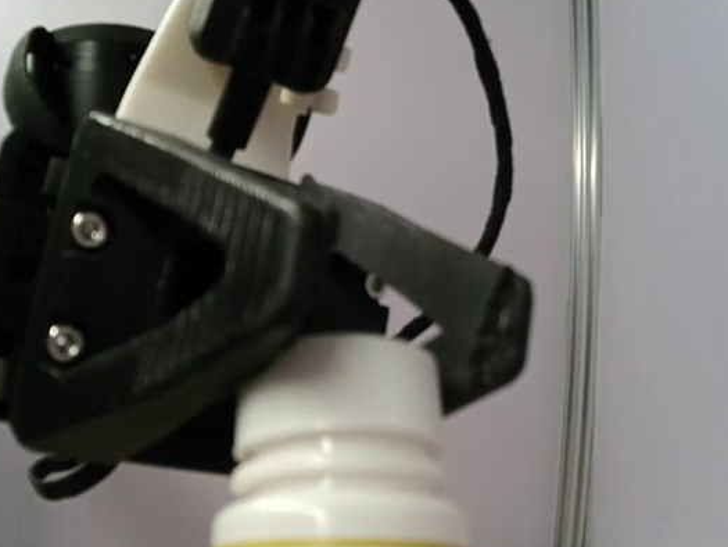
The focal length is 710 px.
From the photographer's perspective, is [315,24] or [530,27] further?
[530,27]

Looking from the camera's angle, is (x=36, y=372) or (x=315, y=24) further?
(x=315, y=24)

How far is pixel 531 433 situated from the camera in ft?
3.066

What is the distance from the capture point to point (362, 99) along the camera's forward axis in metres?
0.838

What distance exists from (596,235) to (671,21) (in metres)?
0.297

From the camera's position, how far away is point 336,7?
0.164 meters

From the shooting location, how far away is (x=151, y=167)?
0.365ft

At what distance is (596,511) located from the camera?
91.8cm

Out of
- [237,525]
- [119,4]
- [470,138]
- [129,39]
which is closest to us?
[237,525]

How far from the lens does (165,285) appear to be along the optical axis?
0.130 meters

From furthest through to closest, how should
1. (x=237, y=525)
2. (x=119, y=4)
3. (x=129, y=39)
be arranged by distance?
1. (x=119, y=4)
2. (x=129, y=39)
3. (x=237, y=525)

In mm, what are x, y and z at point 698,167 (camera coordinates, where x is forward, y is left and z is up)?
(782, -391, 123)

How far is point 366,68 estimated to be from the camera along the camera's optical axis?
33.08 inches

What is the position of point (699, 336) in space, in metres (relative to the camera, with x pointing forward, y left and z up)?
(0.771, -0.385, -0.072)

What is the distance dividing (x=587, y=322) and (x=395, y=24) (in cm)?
47.0

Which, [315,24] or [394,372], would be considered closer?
[394,372]

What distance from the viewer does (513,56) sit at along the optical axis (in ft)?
3.042

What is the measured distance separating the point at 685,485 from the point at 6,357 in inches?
31.92

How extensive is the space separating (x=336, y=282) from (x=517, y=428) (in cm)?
82.7

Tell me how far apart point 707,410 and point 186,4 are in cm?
76.6

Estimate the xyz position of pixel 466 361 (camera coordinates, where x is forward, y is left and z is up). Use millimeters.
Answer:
(102, -15, -13)

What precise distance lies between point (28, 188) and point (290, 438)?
9.7cm

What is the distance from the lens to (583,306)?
94.7cm
